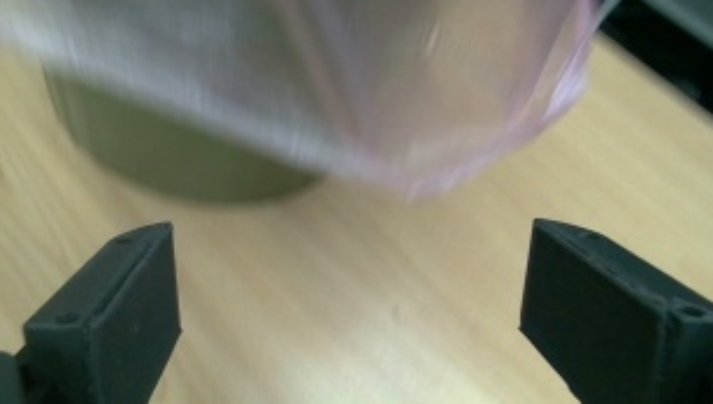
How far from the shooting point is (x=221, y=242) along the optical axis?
226mm

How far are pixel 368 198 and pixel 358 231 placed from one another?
0.075 feet

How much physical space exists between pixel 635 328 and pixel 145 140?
0.18 m

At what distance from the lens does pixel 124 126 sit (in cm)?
19.6

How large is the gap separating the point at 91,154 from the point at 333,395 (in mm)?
153

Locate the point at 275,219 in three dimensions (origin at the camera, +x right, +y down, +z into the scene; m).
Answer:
(-0.040, 0.009, 0.244)

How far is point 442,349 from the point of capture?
0.24 m

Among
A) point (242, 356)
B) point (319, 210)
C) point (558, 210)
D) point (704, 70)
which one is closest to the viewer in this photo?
point (242, 356)

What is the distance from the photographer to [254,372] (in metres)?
0.20

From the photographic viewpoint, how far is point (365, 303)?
236 mm

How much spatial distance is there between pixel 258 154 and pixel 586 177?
9.49 inches

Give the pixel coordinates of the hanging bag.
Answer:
(284, 42)

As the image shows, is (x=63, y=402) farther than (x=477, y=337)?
No

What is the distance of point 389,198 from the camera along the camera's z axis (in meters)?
0.28

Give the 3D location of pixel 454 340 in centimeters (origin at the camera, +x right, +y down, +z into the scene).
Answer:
(4.6, 6.6, 24.2)

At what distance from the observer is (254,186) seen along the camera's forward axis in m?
0.23

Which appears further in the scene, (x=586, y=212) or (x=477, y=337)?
(x=586, y=212)

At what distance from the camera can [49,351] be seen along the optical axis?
61 mm
